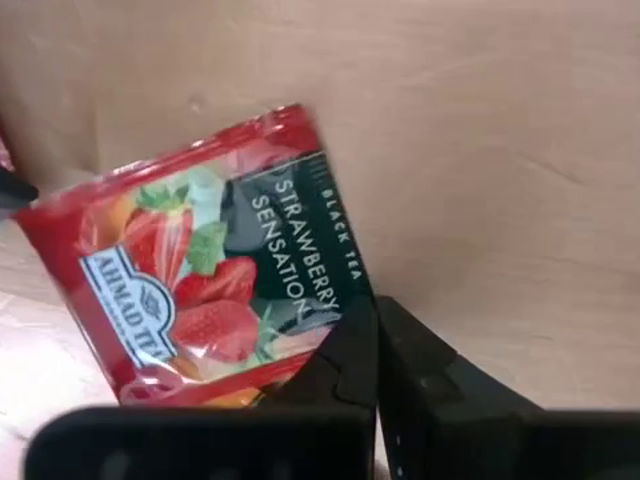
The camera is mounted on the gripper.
Query: Range to pixel column 296, row 350? (Unit: centimeters) Round it. Spell it out.
Result: eleven centimetres
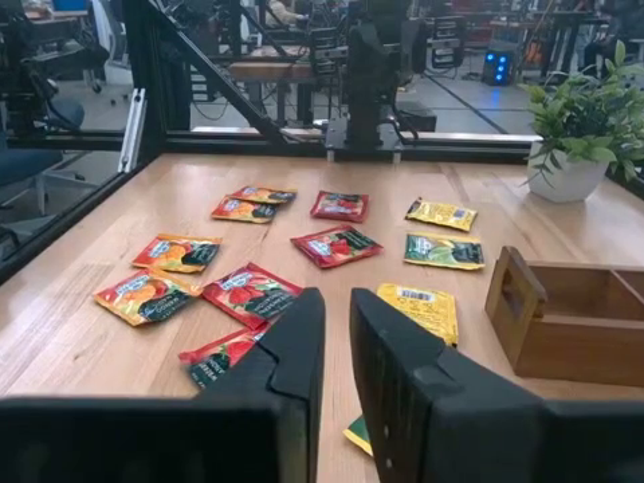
Query: Range to pixel column 523, row 298? (Unit: centimeters) Round it. Spell it out.
Result: thirty-one centimetres
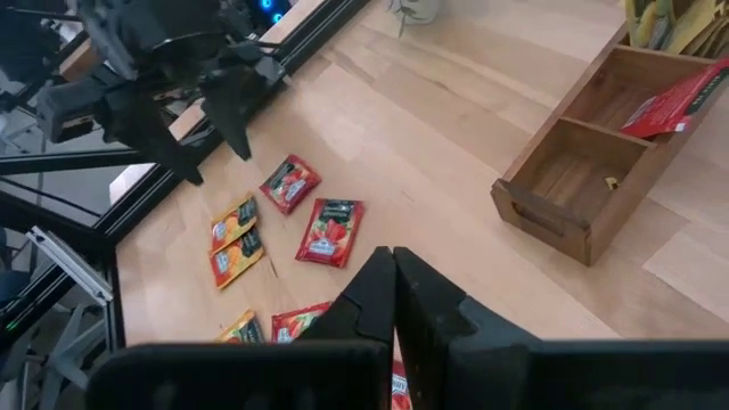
Query: Range to pixel column 125, row 333? (Unit: centimeters) Round it. Spell it out.
Result: fifty centimetres
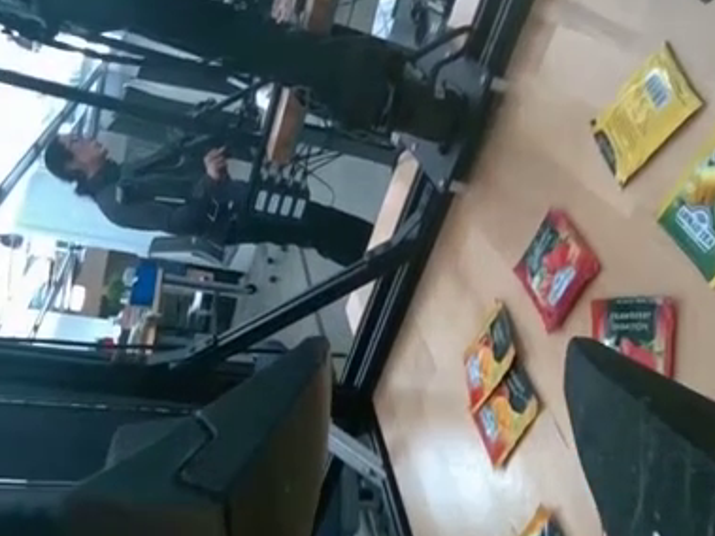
Query: Range to pixel column 570, row 50? (Unit: centimeters) Round it. Spell it out.
Result: forty-eight centimetres
